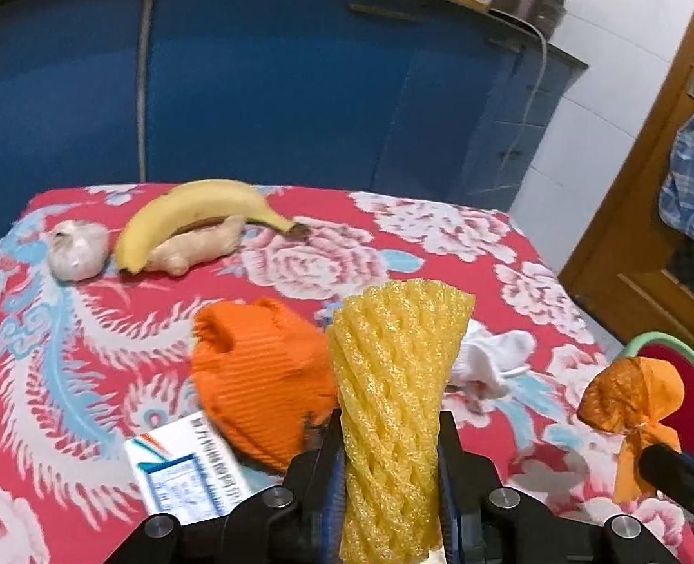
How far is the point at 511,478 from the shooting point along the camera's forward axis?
7.90 inches

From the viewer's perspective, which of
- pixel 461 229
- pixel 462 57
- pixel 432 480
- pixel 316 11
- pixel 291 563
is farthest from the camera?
pixel 462 57

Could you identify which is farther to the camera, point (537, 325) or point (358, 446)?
point (537, 325)

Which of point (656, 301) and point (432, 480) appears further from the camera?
point (656, 301)

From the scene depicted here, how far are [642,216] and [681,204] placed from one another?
150 millimetres

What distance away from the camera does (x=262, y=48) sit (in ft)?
1.592

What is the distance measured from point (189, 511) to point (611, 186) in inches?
54.79

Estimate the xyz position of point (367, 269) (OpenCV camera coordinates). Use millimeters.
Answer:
(17, -10, 326)

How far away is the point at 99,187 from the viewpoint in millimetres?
362

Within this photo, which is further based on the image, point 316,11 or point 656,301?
point 656,301

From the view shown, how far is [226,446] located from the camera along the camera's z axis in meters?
0.190

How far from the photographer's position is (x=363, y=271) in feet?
1.061

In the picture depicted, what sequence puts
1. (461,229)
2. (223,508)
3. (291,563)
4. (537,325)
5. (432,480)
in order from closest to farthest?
(291,563) < (432,480) < (223,508) < (537,325) < (461,229)

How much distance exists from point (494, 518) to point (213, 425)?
15.2 cm

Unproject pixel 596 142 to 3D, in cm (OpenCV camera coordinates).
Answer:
(80.4, -48.9, 107.3)

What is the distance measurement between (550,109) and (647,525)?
1.292 m

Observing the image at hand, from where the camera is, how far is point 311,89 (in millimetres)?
584

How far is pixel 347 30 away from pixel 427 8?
176 millimetres

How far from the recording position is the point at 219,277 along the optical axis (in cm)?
29.0

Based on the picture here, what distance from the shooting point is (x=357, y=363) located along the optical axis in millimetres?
105

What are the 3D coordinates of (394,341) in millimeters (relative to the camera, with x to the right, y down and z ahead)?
(13, 16, 107)

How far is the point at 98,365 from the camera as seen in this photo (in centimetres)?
21.2
